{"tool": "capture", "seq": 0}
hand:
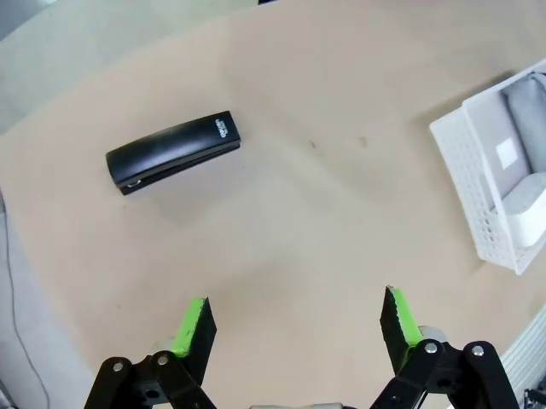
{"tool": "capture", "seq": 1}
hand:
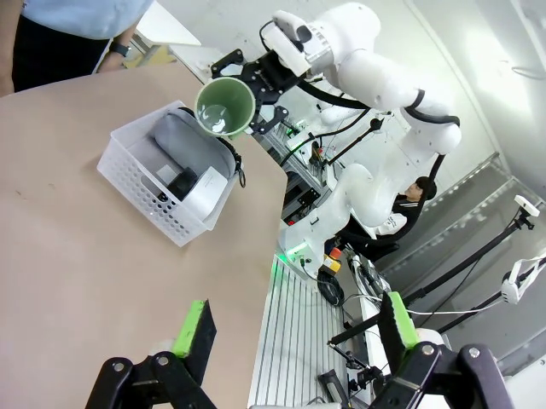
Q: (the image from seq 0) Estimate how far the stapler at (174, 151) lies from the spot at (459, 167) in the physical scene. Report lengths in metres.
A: About 0.306 metres.
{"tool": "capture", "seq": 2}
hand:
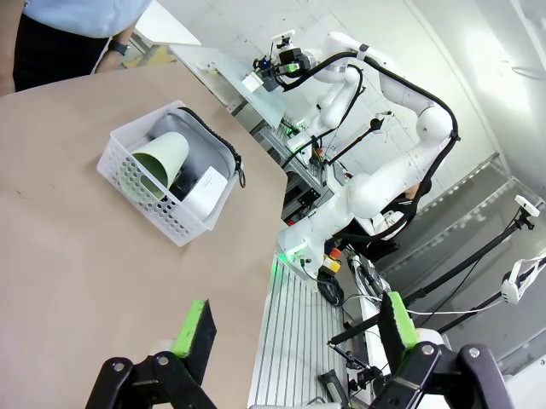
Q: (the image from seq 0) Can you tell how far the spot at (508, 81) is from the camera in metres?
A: I'd estimate 0.282 metres.
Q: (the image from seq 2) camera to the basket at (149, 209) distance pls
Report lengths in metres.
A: Roughly 0.461 metres.
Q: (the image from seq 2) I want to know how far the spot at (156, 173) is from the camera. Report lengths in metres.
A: The camera is 0.485 metres from the spot at (156, 173).
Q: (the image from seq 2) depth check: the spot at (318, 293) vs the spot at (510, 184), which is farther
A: My answer is the spot at (510, 184).
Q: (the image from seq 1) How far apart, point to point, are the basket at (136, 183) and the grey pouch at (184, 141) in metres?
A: Roughly 0.197 metres.
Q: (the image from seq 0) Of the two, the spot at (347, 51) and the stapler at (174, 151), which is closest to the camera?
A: The stapler at (174, 151) is closer to the camera.
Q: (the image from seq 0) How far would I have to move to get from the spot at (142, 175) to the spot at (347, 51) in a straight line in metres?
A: It's about 0.258 metres.
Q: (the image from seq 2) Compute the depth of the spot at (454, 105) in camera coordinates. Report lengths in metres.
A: About 2.905 metres from the camera.
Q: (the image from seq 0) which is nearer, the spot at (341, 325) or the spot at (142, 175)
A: The spot at (142, 175) is nearer the lens.
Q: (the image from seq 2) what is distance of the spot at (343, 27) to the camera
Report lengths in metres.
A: Depth: 2.727 metres.
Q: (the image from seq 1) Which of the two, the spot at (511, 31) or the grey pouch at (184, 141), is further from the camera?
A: The spot at (511, 31) lies farther out.
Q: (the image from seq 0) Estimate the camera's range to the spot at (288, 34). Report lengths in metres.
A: 0.302 metres or so.
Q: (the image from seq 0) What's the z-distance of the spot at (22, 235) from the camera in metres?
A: Maybe 0.246 metres.
